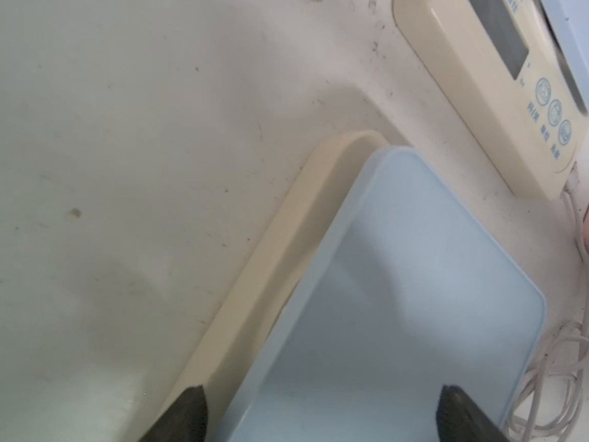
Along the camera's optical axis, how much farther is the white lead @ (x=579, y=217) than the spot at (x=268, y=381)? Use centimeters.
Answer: I'd say 12.5 centimetres.
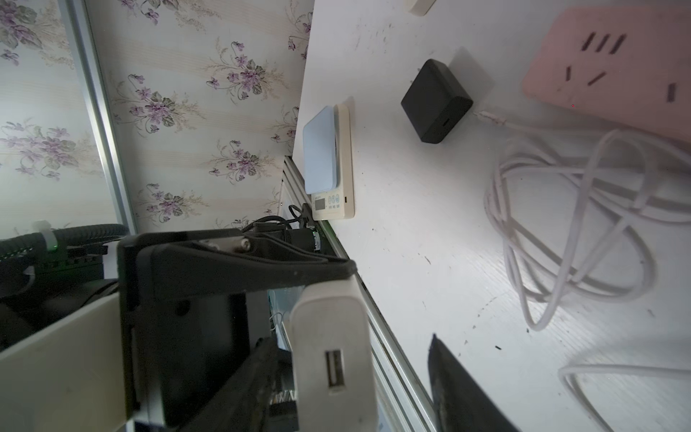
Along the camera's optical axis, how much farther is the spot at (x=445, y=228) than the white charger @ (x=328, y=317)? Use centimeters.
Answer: I'd say 15.9 centimetres.
